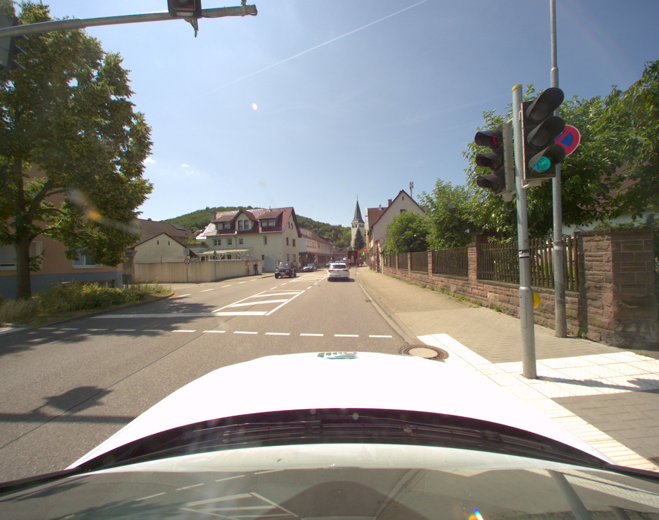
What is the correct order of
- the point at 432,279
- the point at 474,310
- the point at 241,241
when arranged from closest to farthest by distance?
the point at 474,310 < the point at 432,279 < the point at 241,241

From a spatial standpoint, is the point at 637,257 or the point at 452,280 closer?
the point at 637,257

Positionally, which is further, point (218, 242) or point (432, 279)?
point (218, 242)

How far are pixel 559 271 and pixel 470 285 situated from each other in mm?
3519

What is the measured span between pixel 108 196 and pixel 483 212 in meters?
12.9

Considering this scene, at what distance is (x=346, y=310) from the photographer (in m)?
7.82

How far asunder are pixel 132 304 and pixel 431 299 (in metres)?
11.1

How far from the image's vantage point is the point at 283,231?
134 ft

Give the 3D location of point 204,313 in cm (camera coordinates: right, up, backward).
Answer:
(-394, -165, -751)

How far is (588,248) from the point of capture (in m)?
4.05

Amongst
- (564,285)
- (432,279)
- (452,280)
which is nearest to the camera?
(564,285)

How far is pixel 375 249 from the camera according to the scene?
120 feet

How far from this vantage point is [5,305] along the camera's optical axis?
739 cm

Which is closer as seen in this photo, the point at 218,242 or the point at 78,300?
the point at 78,300

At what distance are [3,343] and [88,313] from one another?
2.89 meters

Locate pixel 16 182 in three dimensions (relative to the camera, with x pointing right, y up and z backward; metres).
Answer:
(-9.86, 2.32, -7.66)

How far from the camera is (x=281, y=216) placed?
44.4 m

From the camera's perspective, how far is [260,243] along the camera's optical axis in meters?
42.4

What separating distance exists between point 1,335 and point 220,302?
16.8 ft

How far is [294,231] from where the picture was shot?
158 feet

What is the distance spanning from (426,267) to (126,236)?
13.1 m

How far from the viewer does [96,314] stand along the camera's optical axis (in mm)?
7528

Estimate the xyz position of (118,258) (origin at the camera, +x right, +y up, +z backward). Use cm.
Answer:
(-1111, 0, -1270)
